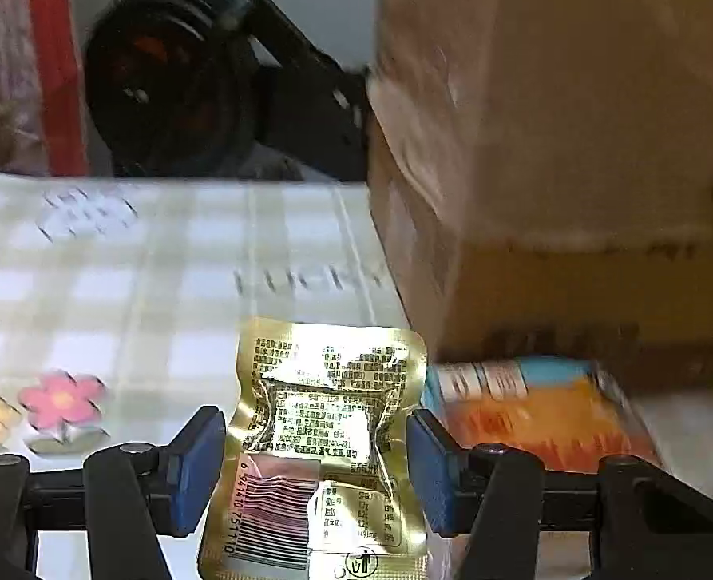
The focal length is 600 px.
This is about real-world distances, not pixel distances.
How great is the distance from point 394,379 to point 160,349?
0.177 metres

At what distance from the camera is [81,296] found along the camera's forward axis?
322 millimetres

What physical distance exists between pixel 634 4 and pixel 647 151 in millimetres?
56

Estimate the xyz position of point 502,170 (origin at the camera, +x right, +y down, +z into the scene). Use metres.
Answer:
(0.052, -0.041, 0.203)

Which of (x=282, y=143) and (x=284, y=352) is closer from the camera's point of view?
(x=284, y=352)

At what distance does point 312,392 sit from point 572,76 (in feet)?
0.431

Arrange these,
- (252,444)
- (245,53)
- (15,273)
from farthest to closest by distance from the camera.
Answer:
(245,53)
(15,273)
(252,444)

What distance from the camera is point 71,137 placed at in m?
1.008

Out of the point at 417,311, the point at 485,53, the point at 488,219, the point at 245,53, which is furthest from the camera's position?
the point at 245,53

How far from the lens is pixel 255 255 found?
37.1 centimetres

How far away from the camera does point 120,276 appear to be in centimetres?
34.2

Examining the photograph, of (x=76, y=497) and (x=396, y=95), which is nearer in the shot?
(x=76, y=497)

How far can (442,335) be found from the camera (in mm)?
250

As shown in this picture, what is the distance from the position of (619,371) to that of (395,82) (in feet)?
0.625

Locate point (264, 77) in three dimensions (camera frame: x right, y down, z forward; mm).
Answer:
(-188, -442, 1183)

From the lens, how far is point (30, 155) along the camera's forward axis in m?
0.924

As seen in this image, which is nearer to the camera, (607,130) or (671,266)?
(607,130)

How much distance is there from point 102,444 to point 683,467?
0.277 m

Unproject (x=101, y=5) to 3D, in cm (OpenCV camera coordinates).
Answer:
(-64.7, -73.5, 131.5)

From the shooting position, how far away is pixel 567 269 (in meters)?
0.229

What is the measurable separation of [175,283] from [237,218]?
0.280 feet

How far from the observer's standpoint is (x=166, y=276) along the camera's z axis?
0.346 meters

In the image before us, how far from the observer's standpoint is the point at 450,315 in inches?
9.55
